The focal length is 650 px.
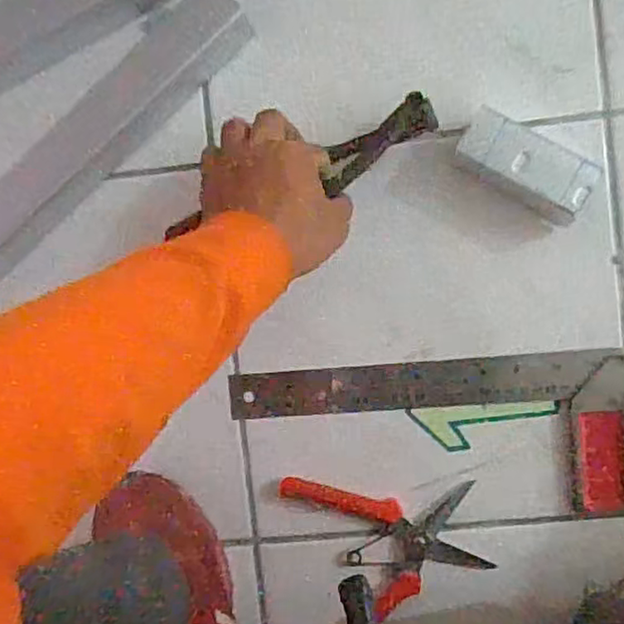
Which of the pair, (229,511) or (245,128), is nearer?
(245,128)

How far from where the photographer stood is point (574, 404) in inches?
18.40

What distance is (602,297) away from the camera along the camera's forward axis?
0.471 meters

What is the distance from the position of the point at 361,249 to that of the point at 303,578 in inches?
10.21

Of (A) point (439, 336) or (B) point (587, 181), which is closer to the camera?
(B) point (587, 181)

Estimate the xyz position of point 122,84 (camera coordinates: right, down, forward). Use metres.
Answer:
(-0.143, -0.172, 0.526)

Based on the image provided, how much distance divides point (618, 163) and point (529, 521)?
0.277 m

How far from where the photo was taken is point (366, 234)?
49.7cm

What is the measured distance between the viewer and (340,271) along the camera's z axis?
0.502 meters

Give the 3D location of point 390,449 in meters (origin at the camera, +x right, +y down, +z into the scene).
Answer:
(0.062, 0.108, 0.500)

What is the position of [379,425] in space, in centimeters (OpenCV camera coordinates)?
(5.4, 9.0, 50.4)

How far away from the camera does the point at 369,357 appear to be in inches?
19.92

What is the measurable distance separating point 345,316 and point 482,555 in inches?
8.30

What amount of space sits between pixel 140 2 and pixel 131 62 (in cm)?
4.3

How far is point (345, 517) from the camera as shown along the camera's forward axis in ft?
1.646

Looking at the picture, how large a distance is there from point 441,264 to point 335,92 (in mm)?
160

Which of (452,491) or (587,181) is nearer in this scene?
(587,181)

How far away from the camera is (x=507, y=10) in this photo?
500 millimetres

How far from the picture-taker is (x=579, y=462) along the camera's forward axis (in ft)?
1.529

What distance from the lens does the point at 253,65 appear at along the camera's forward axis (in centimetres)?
52.7

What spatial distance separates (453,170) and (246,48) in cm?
18.8
